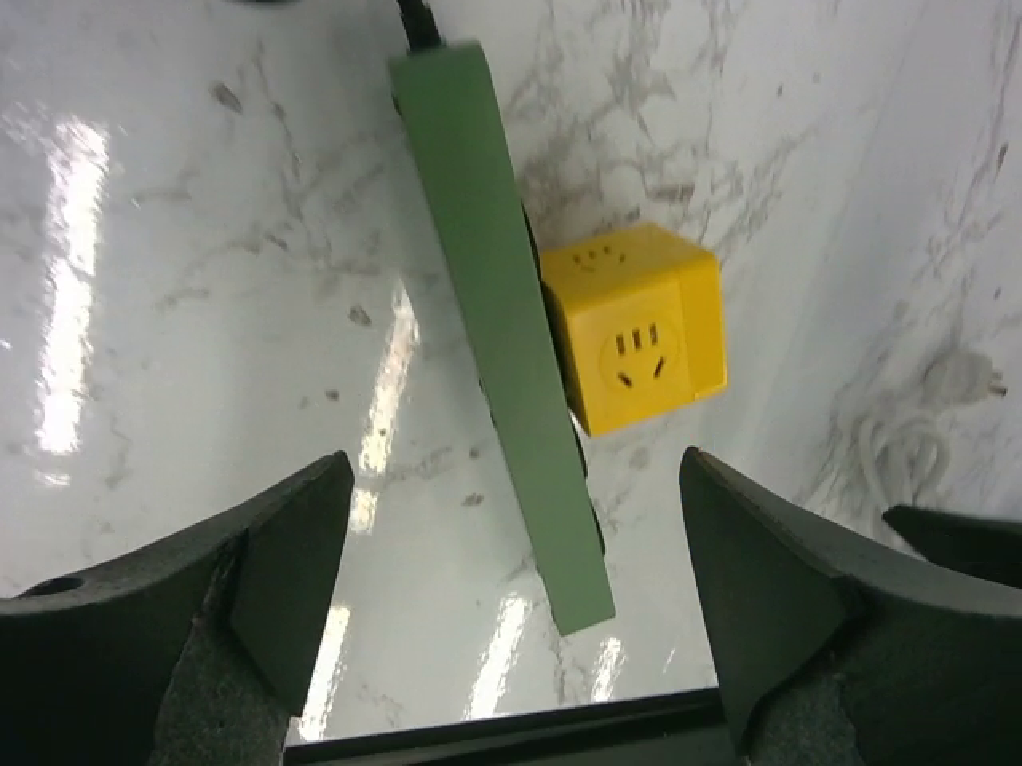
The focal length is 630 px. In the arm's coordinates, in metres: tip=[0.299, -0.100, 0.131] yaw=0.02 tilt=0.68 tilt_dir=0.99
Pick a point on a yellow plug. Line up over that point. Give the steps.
Yellow plug: at (636, 291)
Going straight down, the gripper lands at: (392, 343)
Gap right in the picture ~ 0.071 m
Gap up in the picture ~ 0.026 m
Picture right, in the arm's axes = (cos(yaw), sin(yaw)) = (cos(0.02), sin(0.02)) = (1.000, 0.020)
Picture up, in the arm's axes = (-sin(yaw), cos(yaw)) = (-0.020, 1.000)
Move = gap right * picture right + gap up * picture up = 0.071 * (1.000, 0.020) + 0.026 * (-0.020, 1.000) = (0.070, 0.027) m
Target = tip + move = (0.299, -0.100) + (0.070, 0.027) = (0.369, -0.073) m
Distance to move = sqrt(0.070**2 + 0.027**2) = 0.075 m
Lined up to begin with (within 0.02 m)? 0.075 >= 0.02, so no
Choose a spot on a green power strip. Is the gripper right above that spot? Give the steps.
Green power strip: at (444, 96)
Going straight down, the gripper lands at: (392, 343)
Gap right in the picture ~ 0.006 m
Gap up in the picture ~ 0.085 m
Picture right, in the arm's axes = (cos(yaw), sin(yaw)) = (cos(0.02), sin(0.02)) = (1.000, 0.020)
Picture up, in the arm's axes = (-sin(yaw), cos(yaw)) = (-0.020, 1.000)
Move = gap right * picture right + gap up * picture up = 0.006 * (1.000, 0.020) + 0.085 * (-0.020, 1.000) = (0.004, 0.085) m
Target = tip + move = (0.299, -0.100) + (0.004, 0.085) = (0.303, -0.015) m
Distance to move = sqrt(0.004**2 + 0.085**2) = 0.085 m
Lined up (within 0.02 m)? 0.085 >= 0.02, so no
